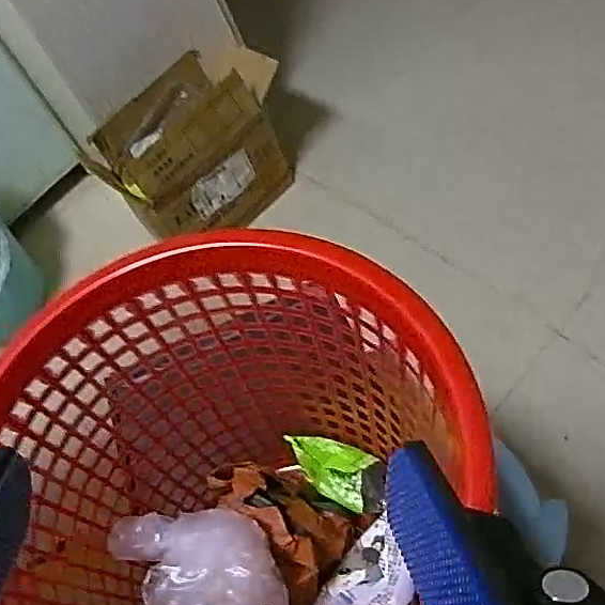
the cardboard box near (194, 154) - width = 299 mm
farther from camera (the cardboard box near (194, 154) vs the green snack packet near (336, 468)) = the cardboard box
distance from the cardboard box near (194, 154) to the red basket near (182, 357) = 781 mm
